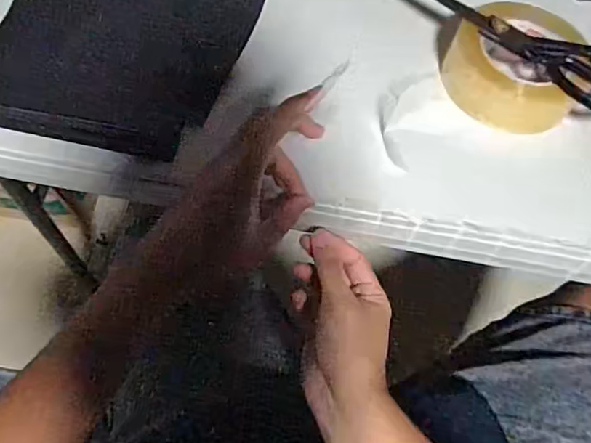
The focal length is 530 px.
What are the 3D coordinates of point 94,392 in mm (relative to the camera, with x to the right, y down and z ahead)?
(-156, 127, 422)

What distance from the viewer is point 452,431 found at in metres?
0.609

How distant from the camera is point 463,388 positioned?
0.624m

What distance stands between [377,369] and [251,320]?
0.111 m

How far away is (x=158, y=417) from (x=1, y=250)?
0.921m

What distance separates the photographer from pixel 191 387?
457 mm

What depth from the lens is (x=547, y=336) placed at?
66.0cm

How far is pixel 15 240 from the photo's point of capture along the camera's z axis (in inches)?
45.72

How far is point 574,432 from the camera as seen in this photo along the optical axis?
577mm

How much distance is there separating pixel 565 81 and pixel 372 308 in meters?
0.256

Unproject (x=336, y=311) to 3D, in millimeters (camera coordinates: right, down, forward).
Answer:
(30, 68, 448)

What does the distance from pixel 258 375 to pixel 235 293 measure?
0.069 metres

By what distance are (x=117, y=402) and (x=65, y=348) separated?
60mm

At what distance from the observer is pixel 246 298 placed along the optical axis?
18.81 inches

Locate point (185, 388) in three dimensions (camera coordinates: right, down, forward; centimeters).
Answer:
(-9.3, 13.1, 45.4)

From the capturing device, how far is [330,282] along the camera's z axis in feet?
1.489

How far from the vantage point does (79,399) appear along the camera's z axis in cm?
41.4

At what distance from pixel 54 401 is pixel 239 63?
325mm
